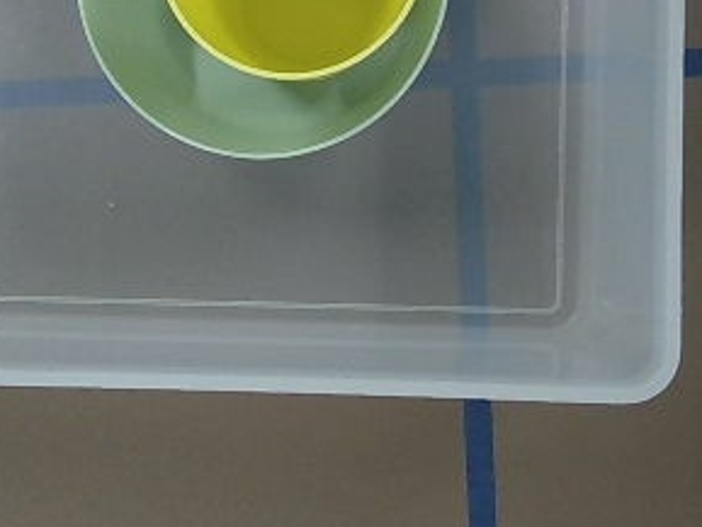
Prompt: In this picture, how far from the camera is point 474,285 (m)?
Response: 0.400 meters

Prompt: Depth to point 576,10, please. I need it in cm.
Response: 39.5 centimeters

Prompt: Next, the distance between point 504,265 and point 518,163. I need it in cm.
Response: 3.6 centimeters

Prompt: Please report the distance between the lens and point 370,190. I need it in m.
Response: 0.400 meters

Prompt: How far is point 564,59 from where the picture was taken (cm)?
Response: 39.7 centimeters

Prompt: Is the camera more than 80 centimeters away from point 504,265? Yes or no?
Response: No

